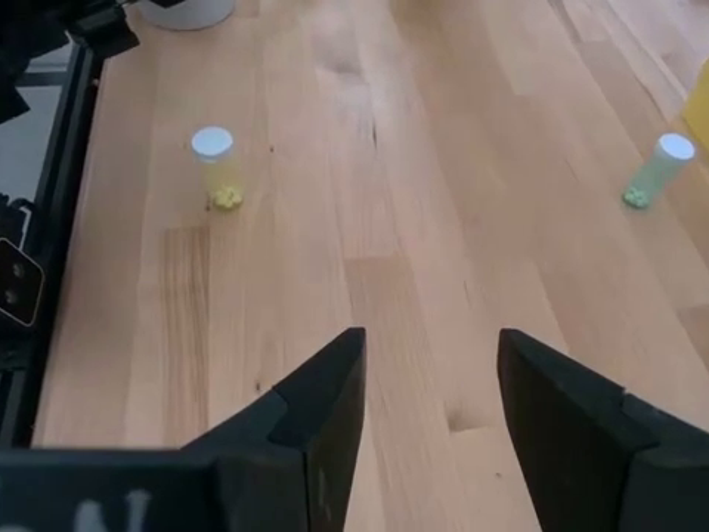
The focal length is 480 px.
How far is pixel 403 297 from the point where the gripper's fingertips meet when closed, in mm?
230

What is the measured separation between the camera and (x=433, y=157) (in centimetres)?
41.0

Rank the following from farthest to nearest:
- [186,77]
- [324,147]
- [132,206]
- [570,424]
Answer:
[186,77] > [324,147] > [132,206] > [570,424]

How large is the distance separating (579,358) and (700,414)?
84mm

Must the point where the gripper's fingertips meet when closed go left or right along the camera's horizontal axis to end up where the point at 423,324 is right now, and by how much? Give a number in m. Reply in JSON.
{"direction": "right", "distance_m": 0.029}

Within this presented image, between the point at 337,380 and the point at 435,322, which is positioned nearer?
the point at 337,380

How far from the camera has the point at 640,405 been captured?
6.4 cm

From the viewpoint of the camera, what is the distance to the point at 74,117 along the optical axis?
0.42 m

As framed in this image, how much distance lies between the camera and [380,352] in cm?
31.6

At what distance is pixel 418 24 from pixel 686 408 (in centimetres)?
44.2

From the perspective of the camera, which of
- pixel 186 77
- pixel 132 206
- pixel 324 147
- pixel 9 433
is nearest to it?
pixel 9 433

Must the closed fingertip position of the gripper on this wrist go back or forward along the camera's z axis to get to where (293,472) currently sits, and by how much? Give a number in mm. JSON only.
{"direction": "back", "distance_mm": 55}

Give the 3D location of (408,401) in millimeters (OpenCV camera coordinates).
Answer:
(35, 85, 300)

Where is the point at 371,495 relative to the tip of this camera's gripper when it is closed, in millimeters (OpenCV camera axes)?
(-9, 112, 163)

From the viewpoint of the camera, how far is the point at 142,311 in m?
0.33

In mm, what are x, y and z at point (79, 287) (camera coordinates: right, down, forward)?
(-188, 15, 341)

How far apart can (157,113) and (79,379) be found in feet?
0.79

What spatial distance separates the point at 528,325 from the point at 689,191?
21.4cm

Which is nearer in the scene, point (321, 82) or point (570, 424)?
point (570, 424)

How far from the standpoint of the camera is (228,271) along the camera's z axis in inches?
13.70

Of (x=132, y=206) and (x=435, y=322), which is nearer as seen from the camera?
(x=435, y=322)

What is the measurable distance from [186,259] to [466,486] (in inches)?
9.51

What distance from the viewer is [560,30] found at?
0.52 metres

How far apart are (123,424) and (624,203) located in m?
0.41

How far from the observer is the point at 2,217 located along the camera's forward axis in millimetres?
313

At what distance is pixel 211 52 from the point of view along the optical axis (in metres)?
0.48

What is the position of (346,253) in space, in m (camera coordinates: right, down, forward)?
(-0.005, -0.009, 0.357)
